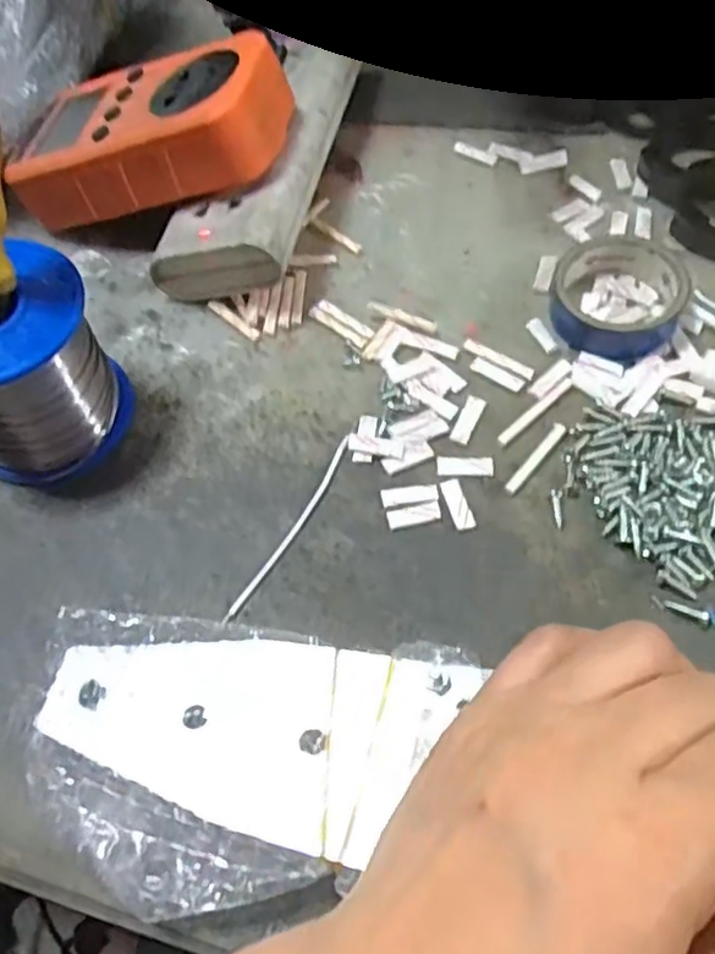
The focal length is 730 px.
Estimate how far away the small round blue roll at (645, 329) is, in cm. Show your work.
Opposite edges: (548, 292), (692, 291)
Physical size ~ 6.0 cm
Size in pixels = sqrt((692 - 548)**2 + (292 - 291)**2) = 144 px
Distance = focal length * physical size / size in pixels = 730 * 6.0 / 144 = 30.4 cm
